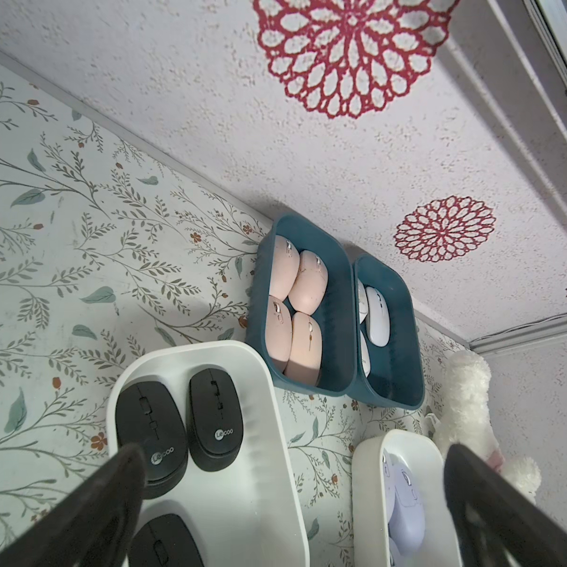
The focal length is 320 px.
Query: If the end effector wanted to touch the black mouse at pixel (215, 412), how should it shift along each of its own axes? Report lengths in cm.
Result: Move 8.9 centimetres to the left, 18.2 centimetres down and 18.1 centimetres forward.
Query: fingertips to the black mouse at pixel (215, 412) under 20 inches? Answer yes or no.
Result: Yes
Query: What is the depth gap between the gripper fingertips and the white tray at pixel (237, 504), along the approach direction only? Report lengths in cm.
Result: 14.1 centimetres from the fingertips.
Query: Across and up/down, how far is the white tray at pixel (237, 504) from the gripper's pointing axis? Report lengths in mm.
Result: The sideways and vertical offset from the gripper's axis to the white tray at pixel (237, 504) is 66 millimetres to the left and 268 millimetres down.
